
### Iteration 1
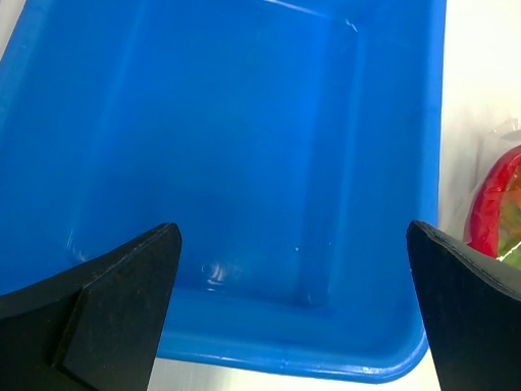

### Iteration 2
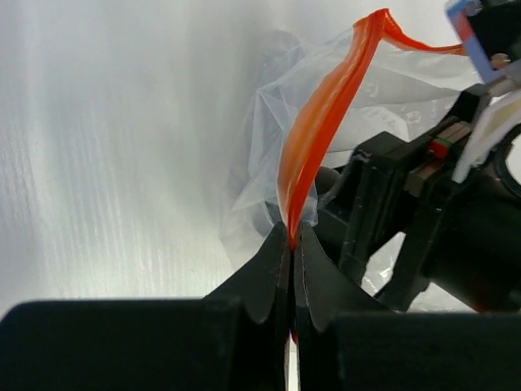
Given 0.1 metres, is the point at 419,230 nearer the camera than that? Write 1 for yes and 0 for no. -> 0
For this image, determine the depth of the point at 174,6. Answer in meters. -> 0.244 metres
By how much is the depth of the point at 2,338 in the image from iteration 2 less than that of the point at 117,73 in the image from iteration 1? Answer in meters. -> 0.352 metres
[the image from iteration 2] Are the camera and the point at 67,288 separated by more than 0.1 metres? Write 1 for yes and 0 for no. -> 1
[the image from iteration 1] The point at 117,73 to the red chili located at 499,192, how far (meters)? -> 0.382 metres
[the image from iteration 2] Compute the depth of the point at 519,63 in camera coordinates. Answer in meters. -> 0.119 metres
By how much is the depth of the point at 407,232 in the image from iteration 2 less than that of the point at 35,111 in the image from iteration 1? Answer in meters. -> 0.125 metres
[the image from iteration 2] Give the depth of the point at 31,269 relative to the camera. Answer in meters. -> 0.234 metres
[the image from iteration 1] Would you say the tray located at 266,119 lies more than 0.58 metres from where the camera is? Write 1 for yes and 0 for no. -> 0
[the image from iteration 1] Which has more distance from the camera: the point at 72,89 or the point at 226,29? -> the point at 226,29
